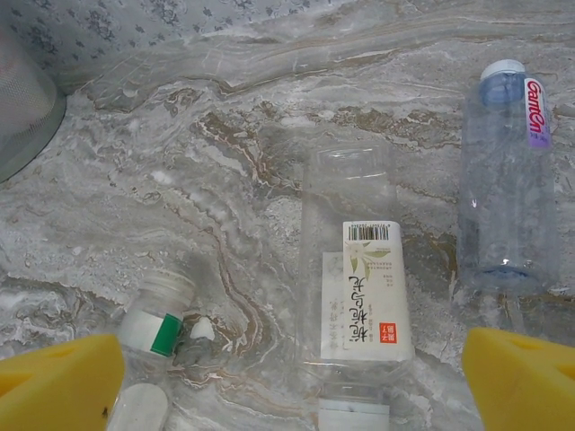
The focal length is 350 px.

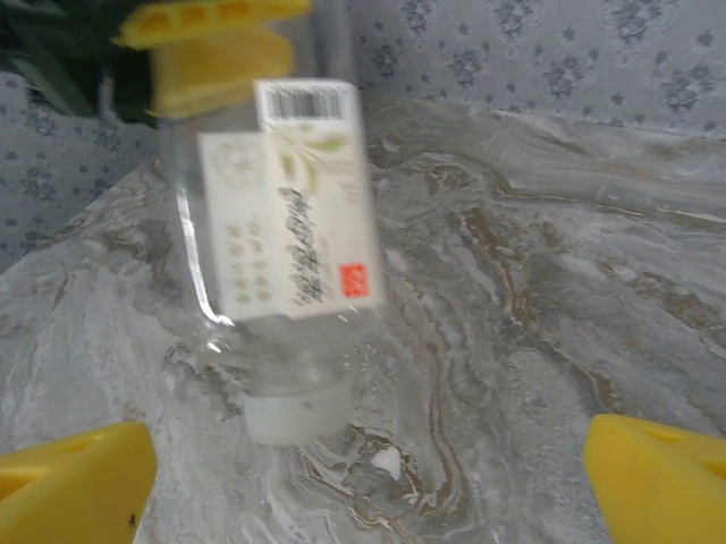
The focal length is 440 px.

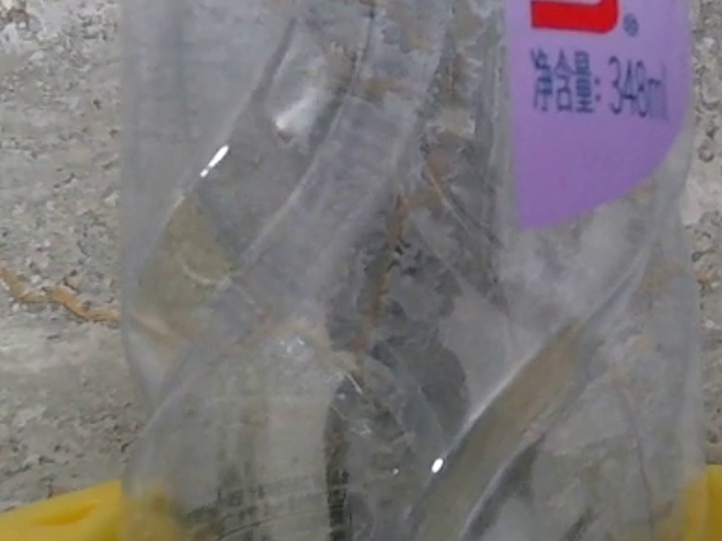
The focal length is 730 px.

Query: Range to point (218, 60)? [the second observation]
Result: 15.3cm
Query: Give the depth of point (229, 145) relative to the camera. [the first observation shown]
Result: 37.3cm
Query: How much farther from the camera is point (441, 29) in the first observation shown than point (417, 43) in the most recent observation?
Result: 28.2cm
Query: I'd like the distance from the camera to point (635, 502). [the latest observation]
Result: 8.9cm
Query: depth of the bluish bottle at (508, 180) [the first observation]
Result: 21.9cm
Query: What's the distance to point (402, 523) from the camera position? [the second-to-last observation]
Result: 27.1cm
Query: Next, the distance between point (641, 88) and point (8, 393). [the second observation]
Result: 68.1cm
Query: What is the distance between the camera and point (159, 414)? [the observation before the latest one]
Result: 35.7cm
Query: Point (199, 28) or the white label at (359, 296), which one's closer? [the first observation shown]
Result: the white label at (359, 296)
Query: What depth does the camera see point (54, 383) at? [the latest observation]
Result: 10.9cm
